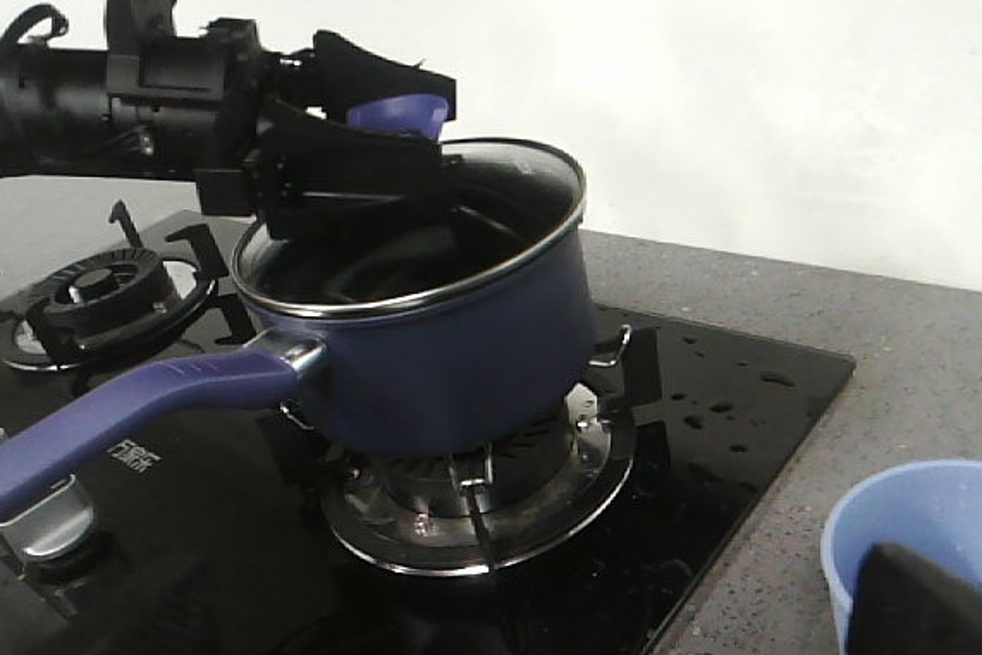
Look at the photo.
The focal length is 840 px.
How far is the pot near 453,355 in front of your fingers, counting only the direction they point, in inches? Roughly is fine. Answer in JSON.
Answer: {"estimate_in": 9}
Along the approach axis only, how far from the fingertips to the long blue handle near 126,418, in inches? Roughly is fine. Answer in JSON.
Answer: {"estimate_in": 6}
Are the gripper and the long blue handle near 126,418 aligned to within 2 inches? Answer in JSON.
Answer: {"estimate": false}
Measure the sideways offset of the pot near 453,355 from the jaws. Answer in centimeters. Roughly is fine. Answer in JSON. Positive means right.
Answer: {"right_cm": -3}
